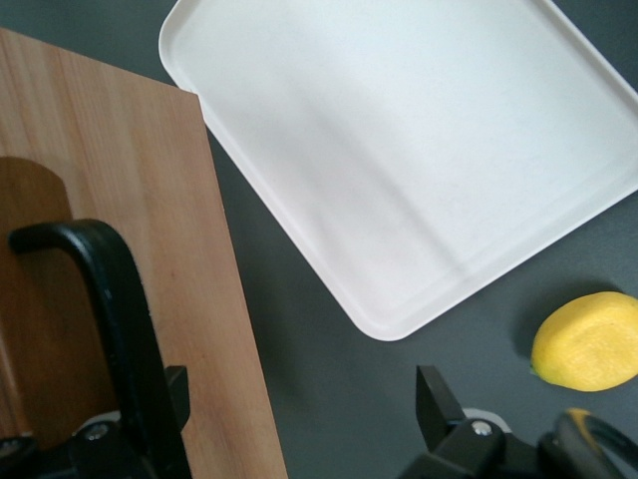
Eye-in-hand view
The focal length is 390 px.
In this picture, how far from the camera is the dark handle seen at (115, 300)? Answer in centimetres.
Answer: 9.8
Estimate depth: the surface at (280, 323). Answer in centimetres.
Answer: 39.4
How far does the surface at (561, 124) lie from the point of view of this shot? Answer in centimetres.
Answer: 27.7
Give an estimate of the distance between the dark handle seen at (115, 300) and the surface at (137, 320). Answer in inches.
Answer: 0.3
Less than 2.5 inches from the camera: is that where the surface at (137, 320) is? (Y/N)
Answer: N
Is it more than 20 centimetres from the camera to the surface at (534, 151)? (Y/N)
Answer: Y
